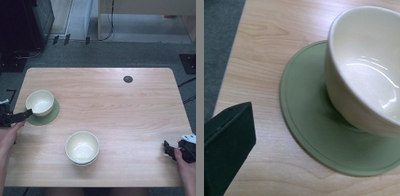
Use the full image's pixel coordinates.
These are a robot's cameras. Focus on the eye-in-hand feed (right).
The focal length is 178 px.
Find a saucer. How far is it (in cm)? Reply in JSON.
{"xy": [316, 118], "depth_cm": 16.5}
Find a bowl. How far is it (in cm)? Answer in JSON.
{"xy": [393, 68], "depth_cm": 19.1}
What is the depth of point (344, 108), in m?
0.138
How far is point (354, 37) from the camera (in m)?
0.176
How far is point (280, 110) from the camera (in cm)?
16.3
